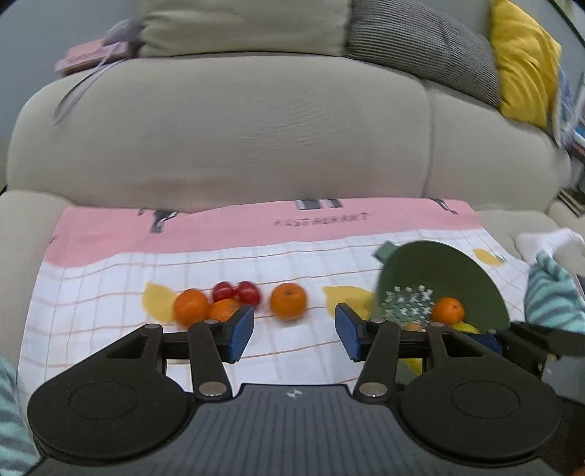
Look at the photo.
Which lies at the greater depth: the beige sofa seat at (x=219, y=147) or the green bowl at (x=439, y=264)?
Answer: beige sofa seat
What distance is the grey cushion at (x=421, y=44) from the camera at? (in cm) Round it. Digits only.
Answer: 44
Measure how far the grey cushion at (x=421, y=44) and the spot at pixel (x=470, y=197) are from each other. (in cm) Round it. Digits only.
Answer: 41
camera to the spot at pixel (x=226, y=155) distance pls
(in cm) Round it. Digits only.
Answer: 45
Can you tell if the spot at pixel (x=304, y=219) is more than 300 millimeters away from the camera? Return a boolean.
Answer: True
